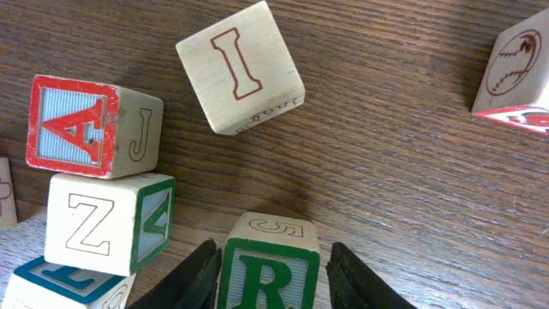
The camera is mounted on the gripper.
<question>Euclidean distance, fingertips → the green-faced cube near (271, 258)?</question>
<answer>1.1 centimetres</answer>
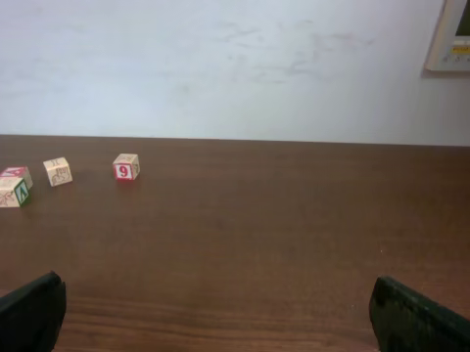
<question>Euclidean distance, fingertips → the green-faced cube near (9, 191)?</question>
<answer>41.3 centimetres</answer>
